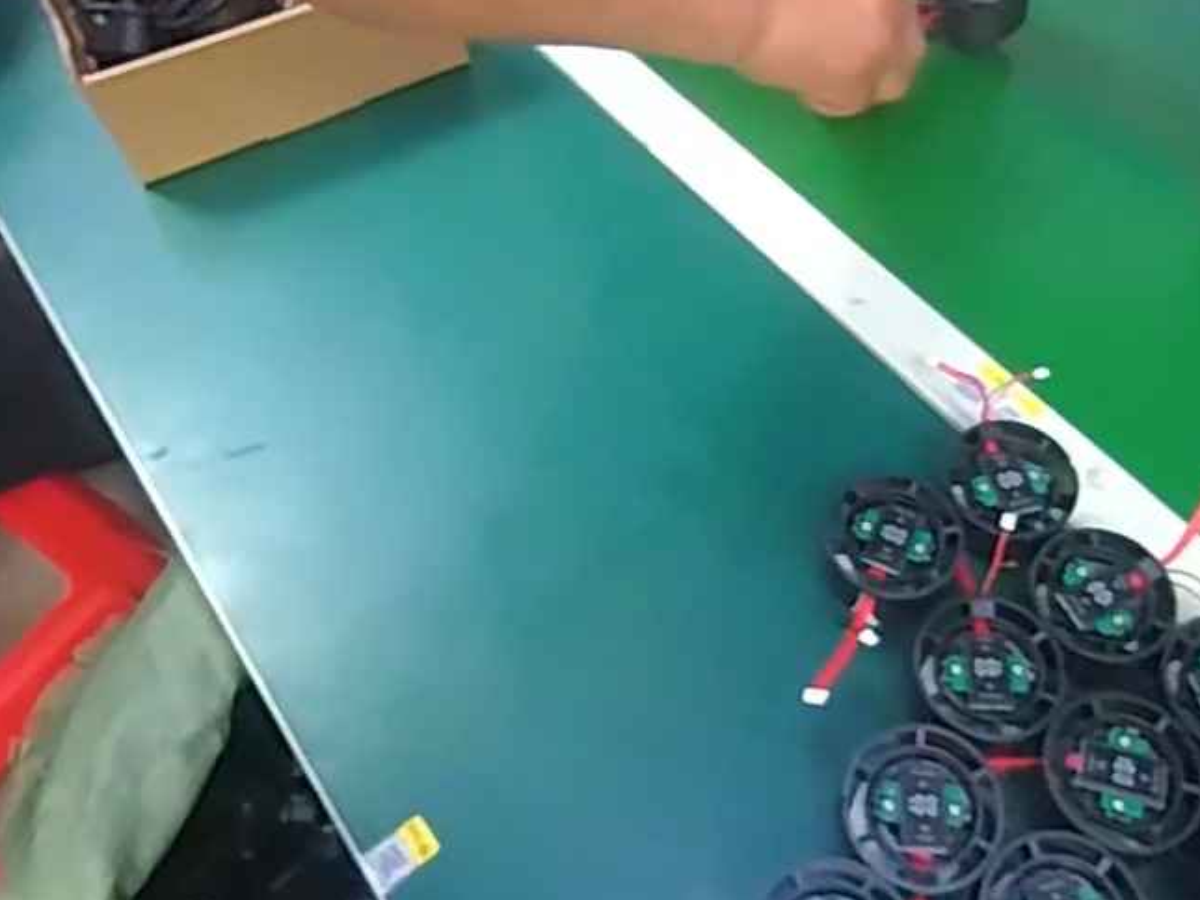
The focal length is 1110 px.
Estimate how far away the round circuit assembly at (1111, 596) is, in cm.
42.4
